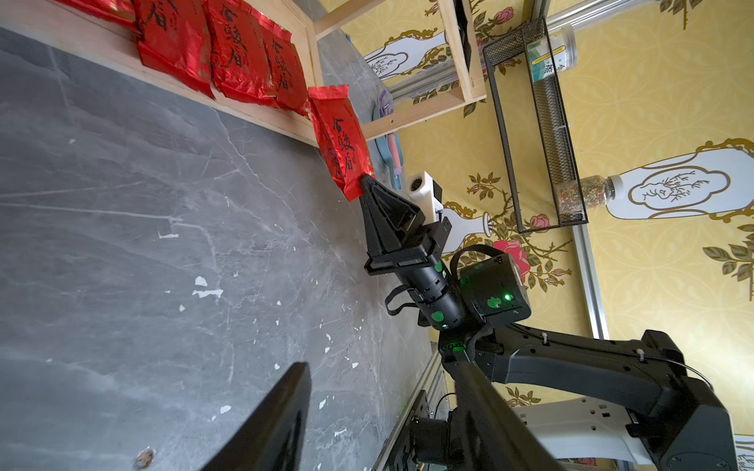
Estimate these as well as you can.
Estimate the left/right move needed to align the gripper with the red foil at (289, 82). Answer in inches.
Left: 3.7 inches
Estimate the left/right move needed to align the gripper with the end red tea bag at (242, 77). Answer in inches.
Left: 4.5 inches
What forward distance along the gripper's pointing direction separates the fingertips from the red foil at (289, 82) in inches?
9.8 inches
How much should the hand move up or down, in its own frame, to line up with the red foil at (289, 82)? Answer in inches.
Up: 3.6 inches
